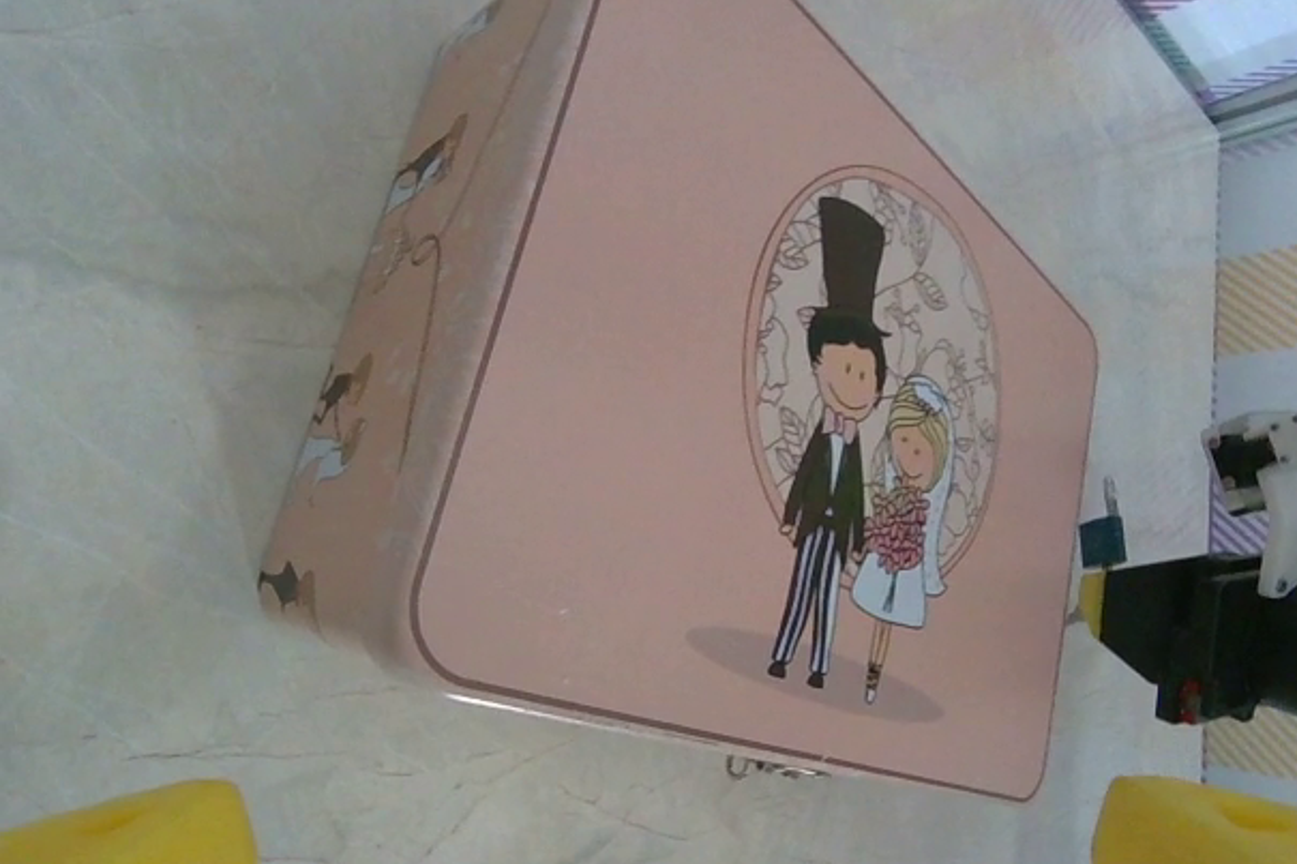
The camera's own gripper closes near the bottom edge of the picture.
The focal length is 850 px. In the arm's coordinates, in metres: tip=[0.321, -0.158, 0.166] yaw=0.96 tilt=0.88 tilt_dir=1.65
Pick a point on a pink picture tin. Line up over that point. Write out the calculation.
Pink picture tin: at (693, 447)
Going straight down, the gripper lands at: (249, 683)
Error right in the image ~ 0.062 m
Error up in the image ~ 0.052 m
Image right, in the arm's axes = (cos(yaw), sin(yaw)) = (cos(0.96), sin(0.96)) = (0.574, 0.819)
Image up, in the arm's axes = (-sin(yaw), cos(yaw)) = (-0.819, 0.574)
Move = error right * image right + error up * image up = 0.062 * (0.574, 0.819) + 0.052 * (-0.819, 0.574) = (-0.007, 0.081) m
Target = tip + move = (0.321, -0.158) + (-0.007, 0.081) = (0.314, -0.077) m
Distance to move = sqrt((-0.007)**2 + 0.081**2) = 0.081 m
Already lined up (within 0.02 m)? 0.081 >= 0.02, so no
